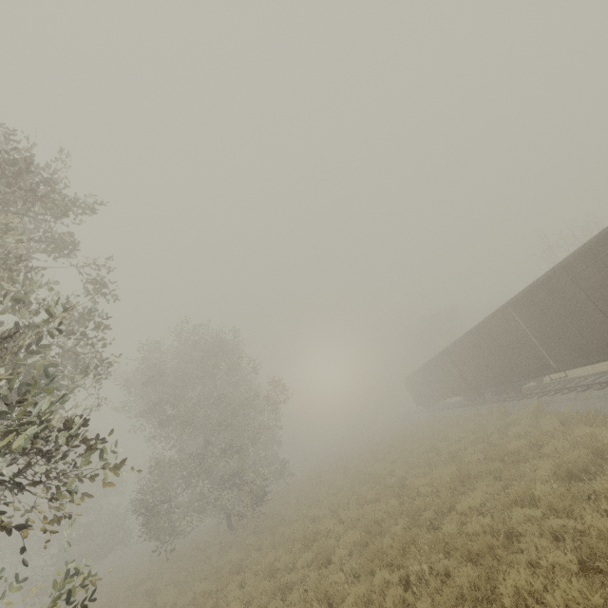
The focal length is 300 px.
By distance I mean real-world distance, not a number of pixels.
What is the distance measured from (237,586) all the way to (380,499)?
641 centimetres

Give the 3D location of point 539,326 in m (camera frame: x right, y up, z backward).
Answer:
(10.41, -0.99, -13.46)

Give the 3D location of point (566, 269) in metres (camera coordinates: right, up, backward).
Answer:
(9.53, 1.26, -11.03)

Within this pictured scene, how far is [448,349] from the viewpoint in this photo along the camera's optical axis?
23266 millimetres

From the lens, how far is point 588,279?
1042 cm

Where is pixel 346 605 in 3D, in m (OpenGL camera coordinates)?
(0.88, -6.25, -6.30)

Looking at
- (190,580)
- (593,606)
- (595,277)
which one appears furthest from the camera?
(190,580)

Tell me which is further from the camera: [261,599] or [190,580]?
[190,580]

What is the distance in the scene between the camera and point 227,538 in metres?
19.3

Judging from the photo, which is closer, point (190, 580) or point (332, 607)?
point (332, 607)

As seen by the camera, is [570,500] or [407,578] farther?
[407,578]

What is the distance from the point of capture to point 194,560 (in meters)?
17.7

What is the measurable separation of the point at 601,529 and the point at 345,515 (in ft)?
31.8

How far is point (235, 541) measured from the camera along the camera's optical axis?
1658 cm

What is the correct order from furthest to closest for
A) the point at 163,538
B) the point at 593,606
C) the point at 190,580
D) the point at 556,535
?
the point at 163,538 > the point at 190,580 > the point at 556,535 > the point at 593,606

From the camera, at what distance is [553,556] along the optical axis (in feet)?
16.6

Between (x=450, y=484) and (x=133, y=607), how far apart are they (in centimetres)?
1561

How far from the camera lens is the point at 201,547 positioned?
66.7ft

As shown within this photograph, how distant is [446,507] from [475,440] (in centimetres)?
653

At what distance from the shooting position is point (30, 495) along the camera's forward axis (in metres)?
33.1

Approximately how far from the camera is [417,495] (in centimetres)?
1143
